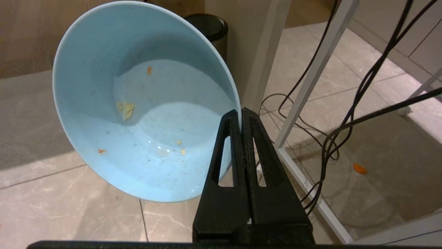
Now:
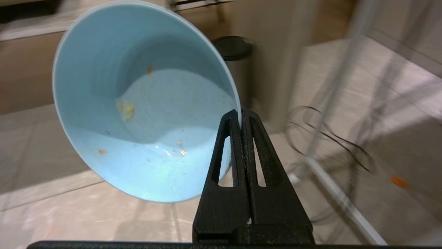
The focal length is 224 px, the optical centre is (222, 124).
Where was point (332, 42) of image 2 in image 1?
[307, 26]
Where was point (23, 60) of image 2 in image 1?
out of view
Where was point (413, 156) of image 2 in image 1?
[374, 144]
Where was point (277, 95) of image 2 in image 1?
[250, 81]
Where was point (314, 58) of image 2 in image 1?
[288, 42]
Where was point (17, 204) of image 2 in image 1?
out of view
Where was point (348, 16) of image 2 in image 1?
out of view
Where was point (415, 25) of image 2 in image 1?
[385, 15]
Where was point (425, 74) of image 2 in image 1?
[390, 64]
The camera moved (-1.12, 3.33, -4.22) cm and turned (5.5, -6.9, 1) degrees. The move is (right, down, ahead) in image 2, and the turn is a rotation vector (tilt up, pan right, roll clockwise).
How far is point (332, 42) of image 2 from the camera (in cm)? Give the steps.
In image 1: (307, 26)
Lens distortion: small
Corrected for the turn = (307, 26) rotated by (-5.5, 6.9, -1) degrees = (334, 45)
Shift in y = 45 - 42 = 3 px, too small to triangulate
Depth by eye ≈ 156.5 cm
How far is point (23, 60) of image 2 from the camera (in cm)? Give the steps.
In image 1: out of view, so can't triangulate
Depth by eye ≈ 164.2 cm
